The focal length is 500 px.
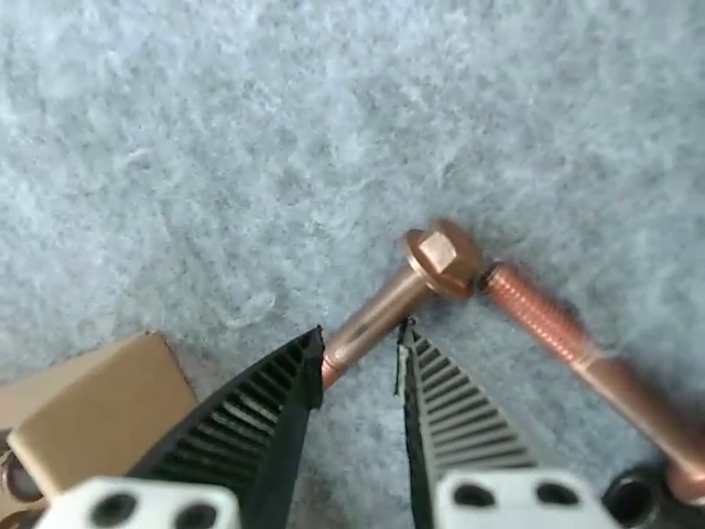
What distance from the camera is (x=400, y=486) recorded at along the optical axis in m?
0.152

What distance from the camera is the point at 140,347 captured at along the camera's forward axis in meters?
0.149

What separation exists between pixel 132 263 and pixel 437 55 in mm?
105

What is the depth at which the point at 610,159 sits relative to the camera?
106 mm

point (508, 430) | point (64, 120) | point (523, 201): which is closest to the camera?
point (508, 430)

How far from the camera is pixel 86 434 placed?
0.125 meters

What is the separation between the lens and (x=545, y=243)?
116 millimetres

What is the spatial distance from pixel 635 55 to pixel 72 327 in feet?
0.579

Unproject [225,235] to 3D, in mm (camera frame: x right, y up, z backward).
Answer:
(-35, 8, -139)

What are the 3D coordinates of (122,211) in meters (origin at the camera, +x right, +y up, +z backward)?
(-0.067, 0.016, -0.145)

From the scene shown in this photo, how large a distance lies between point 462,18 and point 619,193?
0.165 feet

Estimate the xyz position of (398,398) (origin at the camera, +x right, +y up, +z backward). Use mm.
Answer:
(13, -38, -141)

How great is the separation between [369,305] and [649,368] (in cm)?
6.8

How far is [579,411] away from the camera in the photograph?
5.02 inches

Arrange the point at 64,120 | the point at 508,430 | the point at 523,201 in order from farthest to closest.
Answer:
the point at 64,120 → the point at 523,201 → the point at 508,430

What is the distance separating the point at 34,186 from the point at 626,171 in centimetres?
16.1

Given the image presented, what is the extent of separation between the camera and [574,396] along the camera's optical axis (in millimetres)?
126

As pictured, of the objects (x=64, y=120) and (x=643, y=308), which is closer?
(x=643, y=308)

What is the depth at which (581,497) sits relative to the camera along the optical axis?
0.242 feet

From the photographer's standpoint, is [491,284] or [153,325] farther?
[153,325]

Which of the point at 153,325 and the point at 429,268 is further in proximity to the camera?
the point at 153,325

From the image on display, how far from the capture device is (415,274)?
11.6 centimetres

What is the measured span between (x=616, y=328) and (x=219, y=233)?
104 mm
